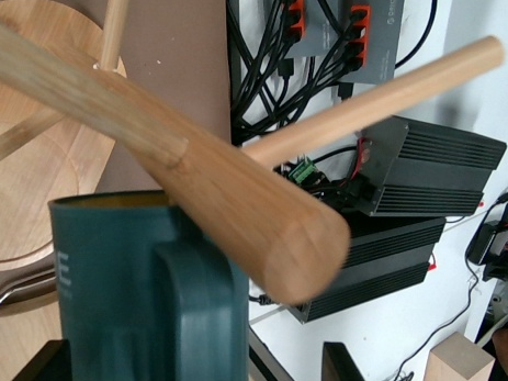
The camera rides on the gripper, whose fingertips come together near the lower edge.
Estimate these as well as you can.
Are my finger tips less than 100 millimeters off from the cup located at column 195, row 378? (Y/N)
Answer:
Y
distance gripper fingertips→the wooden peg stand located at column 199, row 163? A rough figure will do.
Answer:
The wooden peg stand located at column 199, row 163 is 9 centimeters away.
